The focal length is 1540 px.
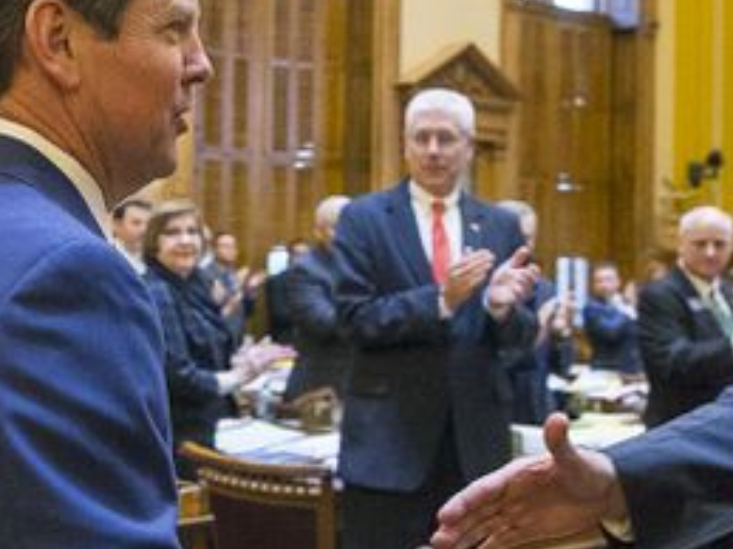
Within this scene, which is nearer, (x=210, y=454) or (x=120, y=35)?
(x=120, y=35)

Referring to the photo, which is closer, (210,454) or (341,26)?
(210,454)

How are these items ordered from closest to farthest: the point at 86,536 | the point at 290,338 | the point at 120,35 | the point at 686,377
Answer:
the point at 86,536 < the point at 120,35 < the point at 686,377 < the point at 290,338

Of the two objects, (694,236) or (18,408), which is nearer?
(18,408)

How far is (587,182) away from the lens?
50.4ft

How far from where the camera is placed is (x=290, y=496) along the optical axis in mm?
4135

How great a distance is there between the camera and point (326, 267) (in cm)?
496

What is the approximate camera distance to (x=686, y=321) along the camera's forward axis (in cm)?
537

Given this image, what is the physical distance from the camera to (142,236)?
20.5 ft

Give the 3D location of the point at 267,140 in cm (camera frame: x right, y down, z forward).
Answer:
(-80, -109, 1269)

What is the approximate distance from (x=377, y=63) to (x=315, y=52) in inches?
20.7

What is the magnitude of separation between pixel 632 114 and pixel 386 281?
11384mm

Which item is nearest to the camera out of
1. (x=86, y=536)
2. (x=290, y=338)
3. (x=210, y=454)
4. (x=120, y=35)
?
(x=86, y=536)

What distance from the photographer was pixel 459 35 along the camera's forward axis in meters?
13.7

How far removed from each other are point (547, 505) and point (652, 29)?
14168 mm

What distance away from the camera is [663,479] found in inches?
71.0

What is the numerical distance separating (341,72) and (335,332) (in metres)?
8.92

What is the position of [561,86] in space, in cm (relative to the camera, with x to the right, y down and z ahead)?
(189, -181, 1504)

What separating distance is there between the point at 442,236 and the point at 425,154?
0.83 feet

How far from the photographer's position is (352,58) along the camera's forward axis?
1321 centimetres

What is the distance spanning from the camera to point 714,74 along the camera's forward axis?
16.1 metres

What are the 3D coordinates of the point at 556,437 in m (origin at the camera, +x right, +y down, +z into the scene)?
(0.21, 0.18, 1.69)

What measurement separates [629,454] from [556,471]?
0.10m
